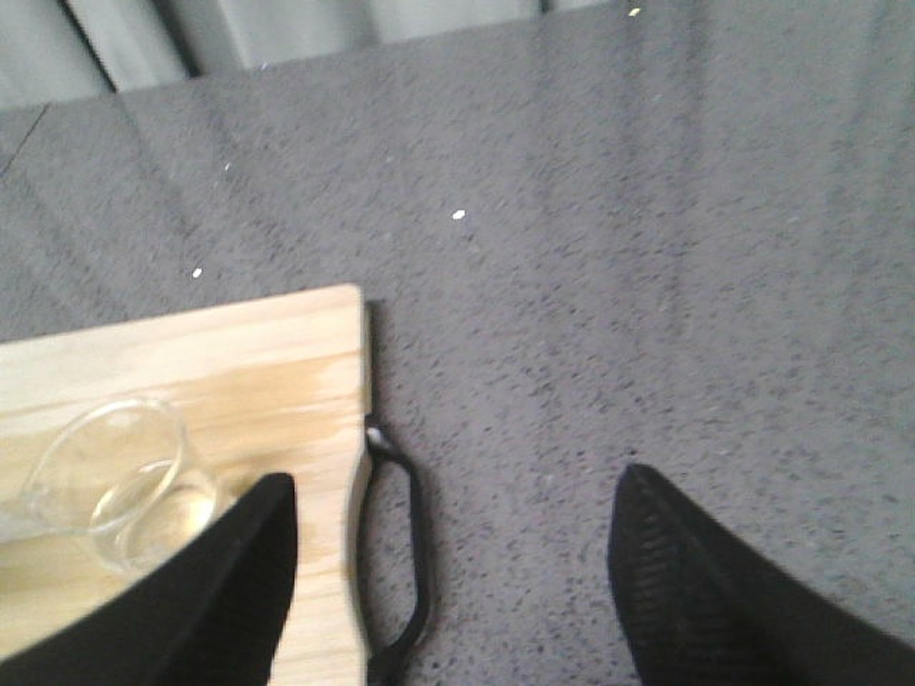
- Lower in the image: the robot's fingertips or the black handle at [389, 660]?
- The black handle at [389, 660] is lower in the image.
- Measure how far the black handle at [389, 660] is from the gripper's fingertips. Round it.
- I estimate 5 in.
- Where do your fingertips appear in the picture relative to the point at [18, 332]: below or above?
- The fingertips appear below the point at [18, 332] in the picture.
